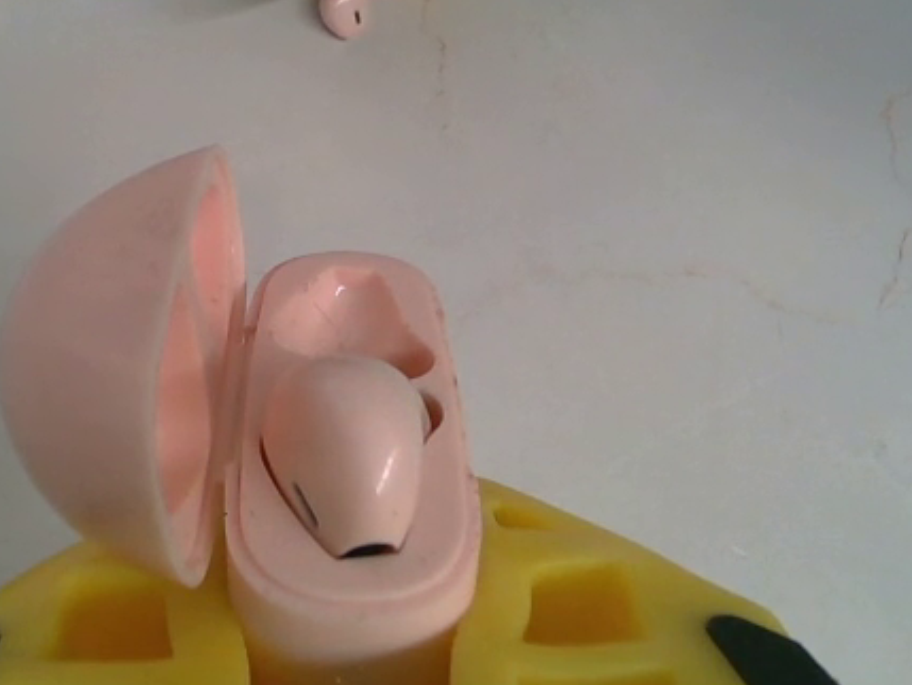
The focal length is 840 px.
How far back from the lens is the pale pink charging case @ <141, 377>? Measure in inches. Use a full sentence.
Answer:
The pale pink charging case @ <141, 377> has a depth from the camera of 2.2 inches.
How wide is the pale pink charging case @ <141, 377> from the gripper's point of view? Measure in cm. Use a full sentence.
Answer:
The breadth of the pale pink charging case @ <141, 377> is about 4.1 centimetres.
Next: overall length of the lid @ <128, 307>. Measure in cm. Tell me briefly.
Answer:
Lengthwise, the lid @ <128, 307> comes in at around 3.2 centimetres.
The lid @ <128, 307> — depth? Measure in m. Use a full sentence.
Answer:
The estimated depth of the lid @ <128, 307> from the camera is 0.062 metres.
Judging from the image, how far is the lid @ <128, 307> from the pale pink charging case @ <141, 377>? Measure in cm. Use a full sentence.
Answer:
Taking depth into account, the lid @ <128, 307> and the pale pink charging case @ <141, 377> are 0.7 centimetres apart.
